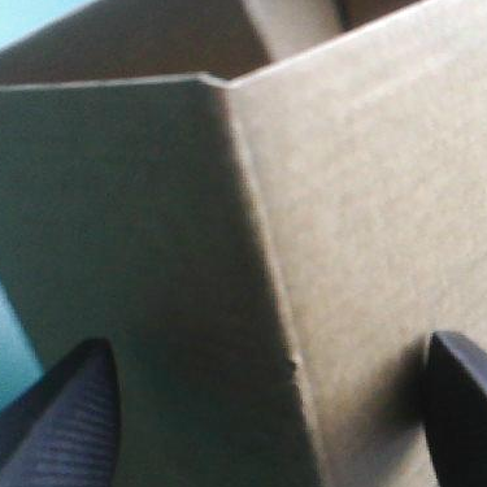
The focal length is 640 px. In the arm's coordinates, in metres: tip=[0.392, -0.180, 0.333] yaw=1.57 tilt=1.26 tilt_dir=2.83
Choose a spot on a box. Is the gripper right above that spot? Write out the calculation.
Box: pixel (400, 166)
Going straight down, the gripper lands at: (274, 381)
Gap right in the image ≈ -0.008 m (measured in the arm's xy plane; from this camera angle, the point appears right of the landing spot)
Gap up in the image ≈ 0.019 m
Image right, in the arm's axes = (cos(yaw), sin(yaw)) = (cos(1.57), sin(1.57)) = (0.001, 1.000)
Image up, in the arm's axes = (-sin(yaw), cos(yaw)) = (-1.000, 0.001)
Move = gap right · image right + gap up · image up = -0.008 · (0.001, 1.000) + 0.019 · (-1.000, 0.001) = (-0.019, -0.008) m
Target = tip + move = (0.392, -0.180) + (-0.019, -0.008) = (0.373, -0.188) m
Distance to move = √((-0.019)² + (-0.008)²) = 0.021 m
Lined up (within 0.02 m)? 0.021 ≥ 0.02, so no
